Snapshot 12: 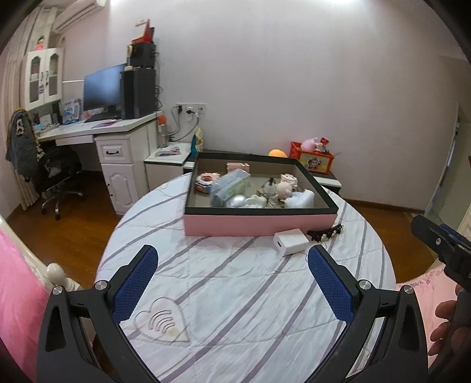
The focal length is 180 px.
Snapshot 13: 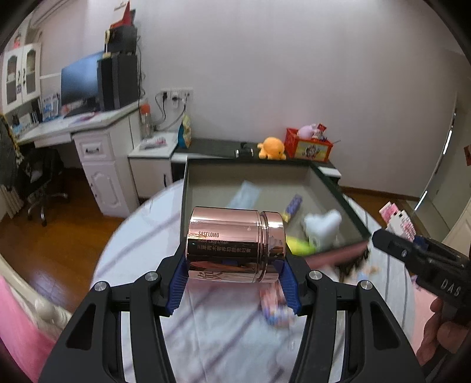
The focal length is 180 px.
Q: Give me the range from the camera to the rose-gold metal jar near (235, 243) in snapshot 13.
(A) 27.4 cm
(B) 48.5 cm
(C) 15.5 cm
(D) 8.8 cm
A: (D)
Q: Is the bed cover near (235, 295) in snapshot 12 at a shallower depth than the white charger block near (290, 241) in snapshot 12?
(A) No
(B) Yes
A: (B)
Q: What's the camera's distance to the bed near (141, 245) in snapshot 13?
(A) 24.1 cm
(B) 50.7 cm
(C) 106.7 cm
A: (A)
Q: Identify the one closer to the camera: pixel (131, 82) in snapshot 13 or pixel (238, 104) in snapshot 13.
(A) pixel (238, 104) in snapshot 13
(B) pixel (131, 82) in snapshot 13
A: (B)
